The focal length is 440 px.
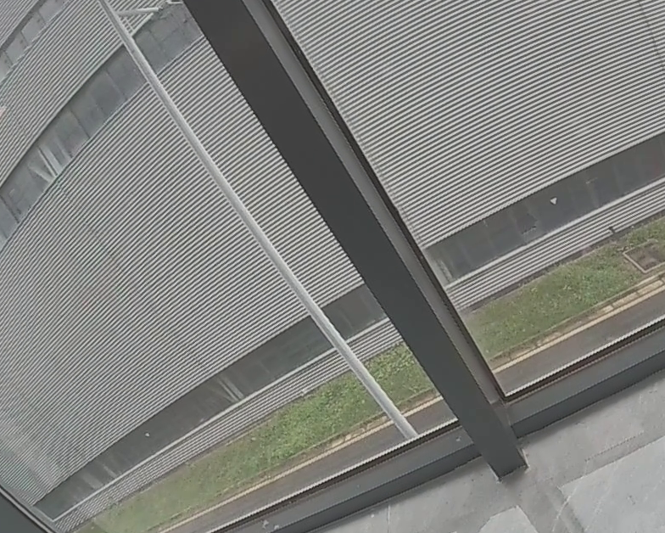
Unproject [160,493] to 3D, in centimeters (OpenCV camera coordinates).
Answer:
(-49.7, 57.7, 109.1)

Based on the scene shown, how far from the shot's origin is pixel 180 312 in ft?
2.902

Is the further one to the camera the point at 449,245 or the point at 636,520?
the point at 449,245

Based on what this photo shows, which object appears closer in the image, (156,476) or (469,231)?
(469,231)

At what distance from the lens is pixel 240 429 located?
0.973 meters

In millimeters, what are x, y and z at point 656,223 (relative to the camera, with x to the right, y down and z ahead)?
(588, -110, 678)

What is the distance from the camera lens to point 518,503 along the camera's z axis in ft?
2.156

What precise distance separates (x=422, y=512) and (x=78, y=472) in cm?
96.3

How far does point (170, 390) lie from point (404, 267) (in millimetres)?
623

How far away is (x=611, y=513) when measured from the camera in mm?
516

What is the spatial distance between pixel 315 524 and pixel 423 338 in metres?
0.611

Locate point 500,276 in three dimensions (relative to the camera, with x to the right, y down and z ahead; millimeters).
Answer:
(298, 10, 756)

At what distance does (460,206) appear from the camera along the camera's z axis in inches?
28.37

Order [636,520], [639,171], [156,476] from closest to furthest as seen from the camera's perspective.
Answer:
[636,520], [639,171], [156,476]

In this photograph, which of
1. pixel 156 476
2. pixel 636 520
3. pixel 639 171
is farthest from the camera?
pixel 156 476

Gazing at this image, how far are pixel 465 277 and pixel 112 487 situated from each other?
1097 mm

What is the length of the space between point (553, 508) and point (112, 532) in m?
1.307

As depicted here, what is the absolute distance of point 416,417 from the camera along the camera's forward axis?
2.965ft

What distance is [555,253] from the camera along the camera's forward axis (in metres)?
0.726

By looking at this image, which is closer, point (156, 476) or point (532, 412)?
point (532, 412)

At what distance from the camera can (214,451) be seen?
3.303ft

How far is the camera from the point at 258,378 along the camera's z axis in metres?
0.917

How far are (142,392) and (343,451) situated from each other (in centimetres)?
47.9
